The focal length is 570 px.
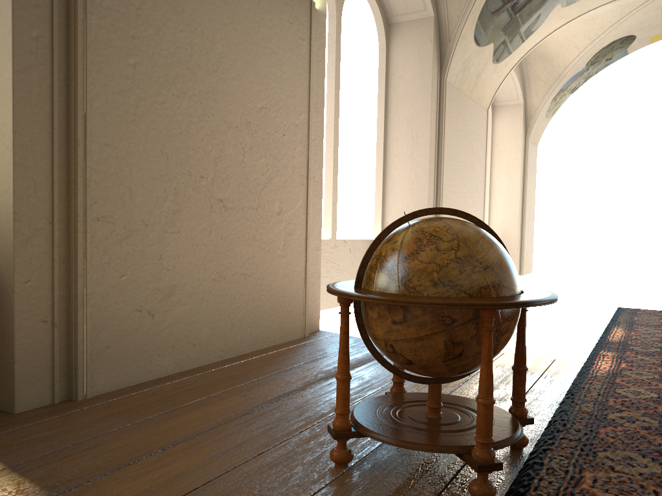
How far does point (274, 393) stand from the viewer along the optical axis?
451cm

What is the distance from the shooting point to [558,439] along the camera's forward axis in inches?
141

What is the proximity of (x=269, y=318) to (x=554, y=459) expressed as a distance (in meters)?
3.62

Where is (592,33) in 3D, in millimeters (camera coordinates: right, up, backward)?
(6996, 6041, -15336)

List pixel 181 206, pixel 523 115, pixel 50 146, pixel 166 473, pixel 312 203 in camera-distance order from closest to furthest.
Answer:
pixel 166 473, pixel 50 146, pixel 181 206, pixel 312 203, pixel 523 115

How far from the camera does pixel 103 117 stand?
4.30 m

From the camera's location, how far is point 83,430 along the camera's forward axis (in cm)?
362

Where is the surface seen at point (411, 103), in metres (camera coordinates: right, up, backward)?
(1.51, 2.93, -10.73)

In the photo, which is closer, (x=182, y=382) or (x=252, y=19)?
(x=182, y=382)

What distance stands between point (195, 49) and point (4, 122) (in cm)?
186

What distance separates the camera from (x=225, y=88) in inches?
216

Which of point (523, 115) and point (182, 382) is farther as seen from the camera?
point (523, 115)

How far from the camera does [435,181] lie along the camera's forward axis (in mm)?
10857

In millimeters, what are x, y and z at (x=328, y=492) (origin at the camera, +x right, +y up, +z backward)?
(-11, -1155, -2838)

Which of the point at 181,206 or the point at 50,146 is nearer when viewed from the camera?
the point at 50,146

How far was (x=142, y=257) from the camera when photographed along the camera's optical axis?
469cm

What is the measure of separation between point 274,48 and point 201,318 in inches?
117

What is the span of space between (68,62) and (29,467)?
2.76m

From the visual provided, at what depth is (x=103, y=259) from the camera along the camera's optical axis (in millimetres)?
4359

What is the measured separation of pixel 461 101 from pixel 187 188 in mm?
8220

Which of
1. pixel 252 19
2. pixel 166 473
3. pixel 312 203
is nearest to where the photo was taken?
pixel 166 473

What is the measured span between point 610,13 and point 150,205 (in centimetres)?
1436

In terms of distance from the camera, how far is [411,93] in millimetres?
10723
